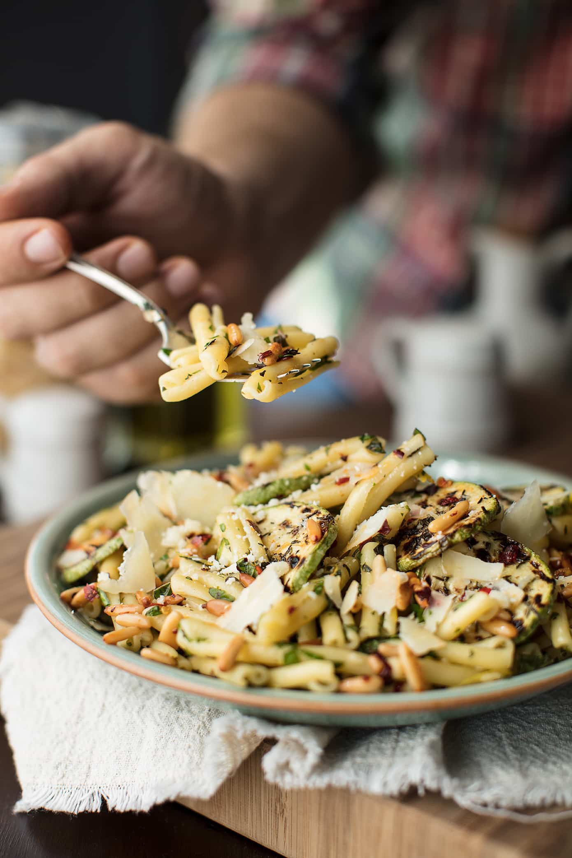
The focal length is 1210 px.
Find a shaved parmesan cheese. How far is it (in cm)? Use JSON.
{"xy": [256, 599], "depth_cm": 38.1}
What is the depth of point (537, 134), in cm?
83.8
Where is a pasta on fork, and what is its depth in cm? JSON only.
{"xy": [244, 357], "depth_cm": 43.5}
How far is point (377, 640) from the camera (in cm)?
38.2
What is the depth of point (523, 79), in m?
0.83
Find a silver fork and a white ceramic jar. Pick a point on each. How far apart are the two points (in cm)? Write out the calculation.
Silver fork: at (151, 313), depth ≈ 47.7 cm
White ceramic jar: at (443, 382), depth ≈ 67.6 cm
Difference across the image ≈ 14.2 cm
Depth difference = 67.6 - 47.7 = 19.9 cm
Straight-line distance = sqrt(difference across the image^2 + depth difference^2) = sqrt(14.2^2 + 19.9^2) = 24.4 cm
